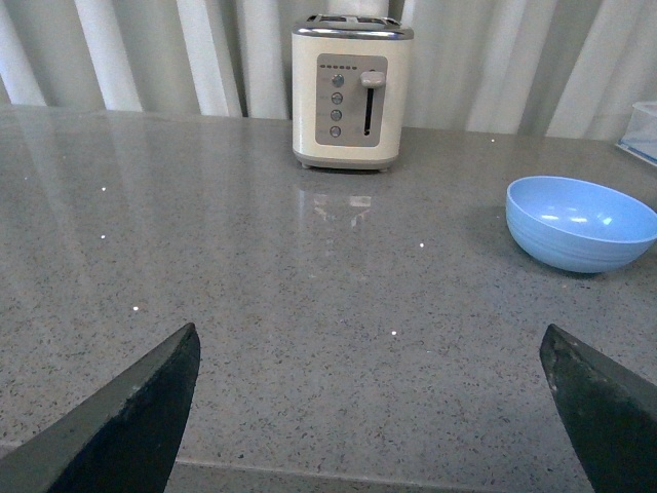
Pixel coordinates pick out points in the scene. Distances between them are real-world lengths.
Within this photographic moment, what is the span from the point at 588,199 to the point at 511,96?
394mm

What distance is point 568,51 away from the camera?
0.709m

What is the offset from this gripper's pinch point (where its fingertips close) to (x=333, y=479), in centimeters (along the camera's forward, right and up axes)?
(11.4, -0.6, -9.9)

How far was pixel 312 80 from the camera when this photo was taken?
19.67 inches

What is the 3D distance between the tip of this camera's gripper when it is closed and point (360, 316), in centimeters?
22.7

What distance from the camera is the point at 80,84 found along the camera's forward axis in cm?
83.4

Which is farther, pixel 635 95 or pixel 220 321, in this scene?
pixel 635 95

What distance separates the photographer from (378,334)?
1.017ft

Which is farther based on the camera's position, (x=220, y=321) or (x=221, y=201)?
(x=221, y=201)

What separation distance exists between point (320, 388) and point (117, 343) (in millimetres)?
151

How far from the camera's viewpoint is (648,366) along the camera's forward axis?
0.290 m

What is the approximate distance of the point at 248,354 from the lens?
0.944ft

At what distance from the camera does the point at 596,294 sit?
0.361 m

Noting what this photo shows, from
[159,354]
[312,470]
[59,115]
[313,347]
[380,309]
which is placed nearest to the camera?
[159,354]

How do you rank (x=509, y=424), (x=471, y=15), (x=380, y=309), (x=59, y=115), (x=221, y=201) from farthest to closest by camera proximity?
(x=59, y=115)
(x=471, y=15)
(x=221, y=201)
(x=380, y=309)
(x=509, y=424)

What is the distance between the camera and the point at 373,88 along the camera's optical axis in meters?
0.497

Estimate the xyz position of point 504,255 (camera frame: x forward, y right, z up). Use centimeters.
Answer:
(41.2, 17.8, -0.3)

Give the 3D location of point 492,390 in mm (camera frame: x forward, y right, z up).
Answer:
(267, 108, -91)

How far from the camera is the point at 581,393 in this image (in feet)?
0.281

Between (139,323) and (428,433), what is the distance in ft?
0.730

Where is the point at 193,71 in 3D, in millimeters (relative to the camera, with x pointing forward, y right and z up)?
(779, -258, 347)

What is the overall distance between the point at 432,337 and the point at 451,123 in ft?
1.987

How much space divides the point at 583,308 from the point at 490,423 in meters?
0.163

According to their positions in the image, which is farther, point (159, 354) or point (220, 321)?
point (220, 321)

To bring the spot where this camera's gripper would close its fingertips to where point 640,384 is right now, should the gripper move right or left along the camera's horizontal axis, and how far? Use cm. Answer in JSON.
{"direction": "right", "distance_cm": 5.1}

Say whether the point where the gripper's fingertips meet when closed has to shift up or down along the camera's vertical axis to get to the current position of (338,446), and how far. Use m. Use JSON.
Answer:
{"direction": "down", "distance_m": 0.088}

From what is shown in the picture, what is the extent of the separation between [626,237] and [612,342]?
0.133m
